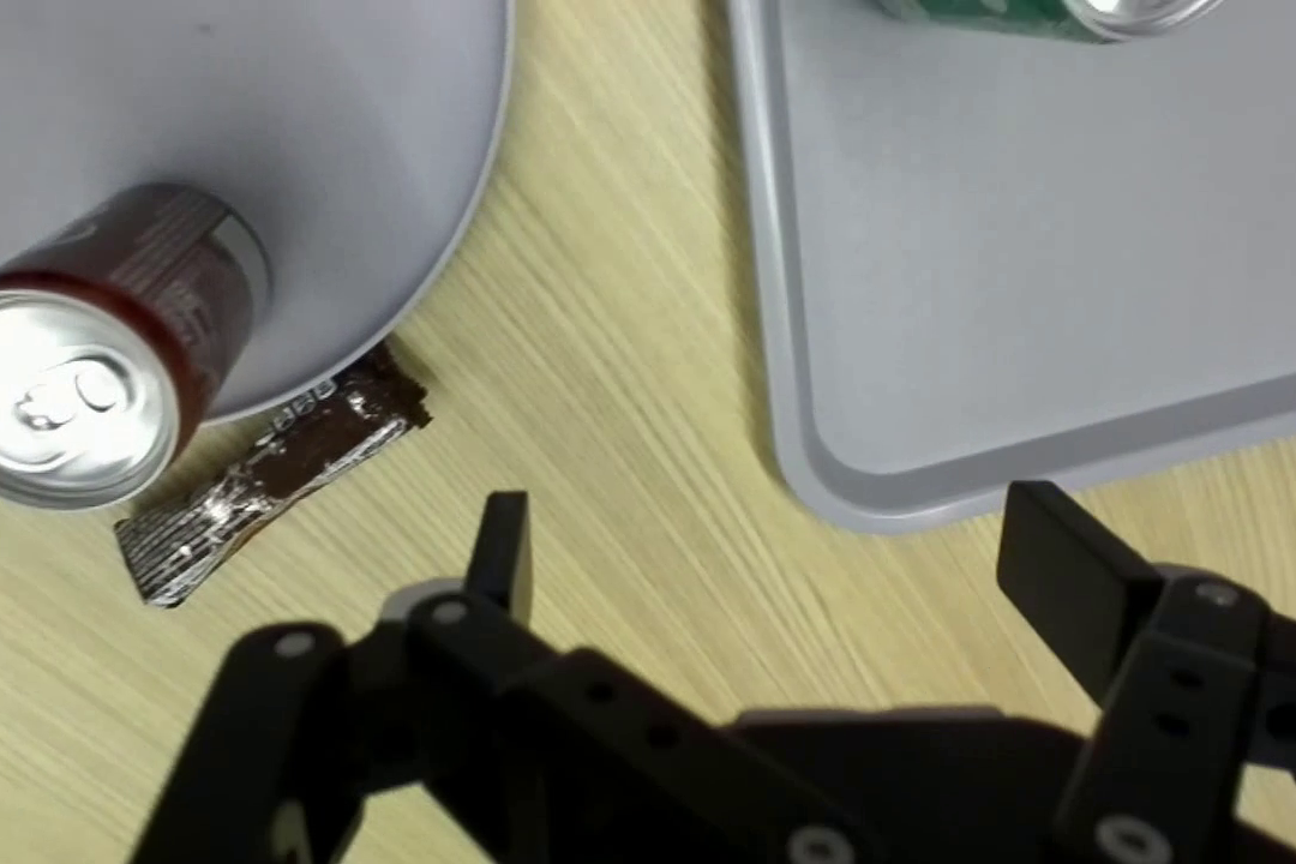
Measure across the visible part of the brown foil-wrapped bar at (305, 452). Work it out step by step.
Real size ≈ 12.3 cm
Opposite edges: (132, 575), (410, 378)
Size in pixels = √((410 - 132)² + (575 - 378)²) = 341 px
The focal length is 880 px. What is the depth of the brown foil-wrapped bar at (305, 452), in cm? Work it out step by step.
Depth = focal length × real size / size in pixels = 880 × 12.3 / 341 = 31.7 cm
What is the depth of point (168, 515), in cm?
31.0
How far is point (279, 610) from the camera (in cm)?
35.3
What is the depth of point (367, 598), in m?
0.353
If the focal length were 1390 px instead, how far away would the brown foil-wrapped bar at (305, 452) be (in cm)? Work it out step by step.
Depth = focal length × real size / size in pixels = 1390 × 12.3 / 341 = 50.1 cm
